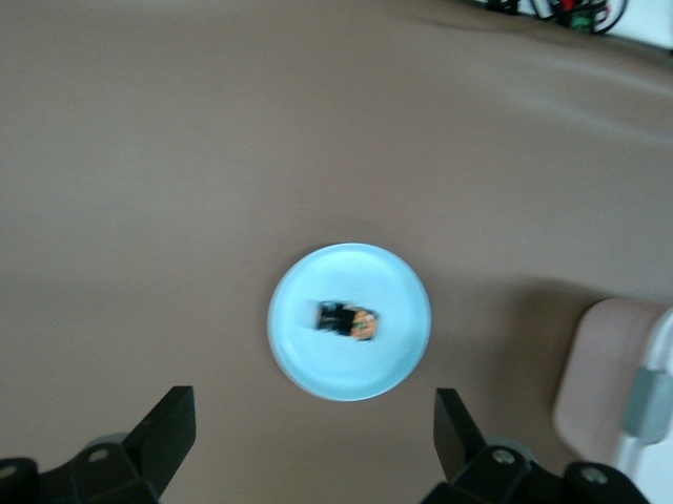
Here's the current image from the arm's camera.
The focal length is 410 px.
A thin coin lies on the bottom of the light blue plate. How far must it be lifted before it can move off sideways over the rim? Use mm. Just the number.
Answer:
13
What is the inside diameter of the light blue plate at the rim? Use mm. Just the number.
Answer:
178
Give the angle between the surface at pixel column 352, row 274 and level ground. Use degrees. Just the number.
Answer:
3
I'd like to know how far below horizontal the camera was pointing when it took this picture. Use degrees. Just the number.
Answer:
85
